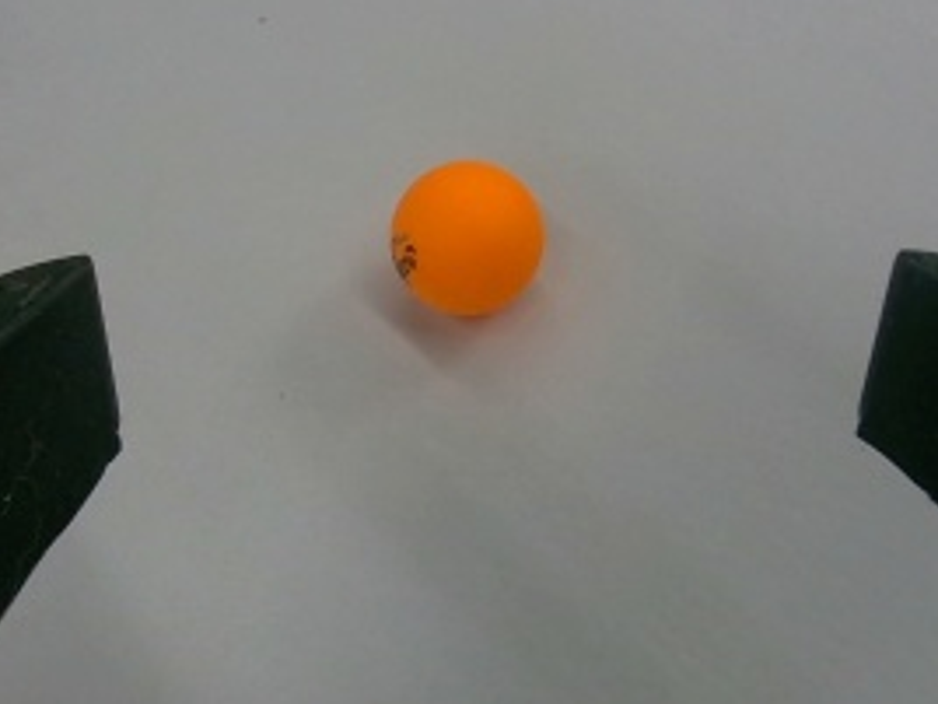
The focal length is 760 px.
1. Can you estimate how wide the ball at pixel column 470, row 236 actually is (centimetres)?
3.9
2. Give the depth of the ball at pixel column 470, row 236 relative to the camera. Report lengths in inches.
7.4
